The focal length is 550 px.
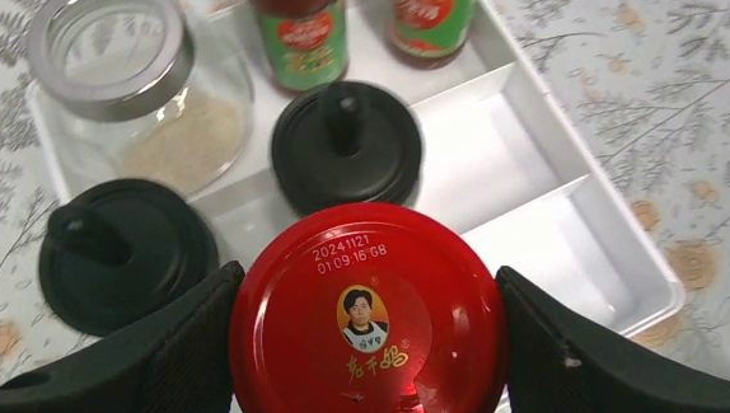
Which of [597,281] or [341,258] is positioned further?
[597,281]

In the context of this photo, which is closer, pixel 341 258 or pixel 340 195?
pixel 341 258

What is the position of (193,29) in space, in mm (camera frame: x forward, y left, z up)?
(258, 80, 83)

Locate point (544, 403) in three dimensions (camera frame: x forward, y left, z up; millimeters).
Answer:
(101, -34, -37)

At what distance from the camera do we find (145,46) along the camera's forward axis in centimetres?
24.0

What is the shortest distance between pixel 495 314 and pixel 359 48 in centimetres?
27.0

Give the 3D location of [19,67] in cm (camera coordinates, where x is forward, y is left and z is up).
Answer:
(36.1, 22.5, 9.1)

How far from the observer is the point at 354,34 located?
366mm

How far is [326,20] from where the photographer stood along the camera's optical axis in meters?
0.28

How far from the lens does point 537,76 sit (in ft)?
1.02

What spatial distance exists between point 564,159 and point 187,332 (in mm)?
268

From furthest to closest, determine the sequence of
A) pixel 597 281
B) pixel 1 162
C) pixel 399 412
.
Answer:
pixel 1 162
pixel 597 281
pixel 399 412

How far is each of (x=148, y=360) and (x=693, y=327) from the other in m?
0.32

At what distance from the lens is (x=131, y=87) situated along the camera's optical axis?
233 millimetres

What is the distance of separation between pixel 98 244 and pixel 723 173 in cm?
35.0

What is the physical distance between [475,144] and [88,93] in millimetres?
214

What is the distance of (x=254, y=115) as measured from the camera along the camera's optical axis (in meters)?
0.35

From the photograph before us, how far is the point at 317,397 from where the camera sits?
4.70 inches

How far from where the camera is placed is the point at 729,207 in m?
0.33

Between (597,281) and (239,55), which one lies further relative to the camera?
(239,55)

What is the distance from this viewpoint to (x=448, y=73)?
0.35 m

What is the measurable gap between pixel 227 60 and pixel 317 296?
0.697 feet

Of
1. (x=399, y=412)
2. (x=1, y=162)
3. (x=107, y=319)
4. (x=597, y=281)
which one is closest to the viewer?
(x=399, y=412)
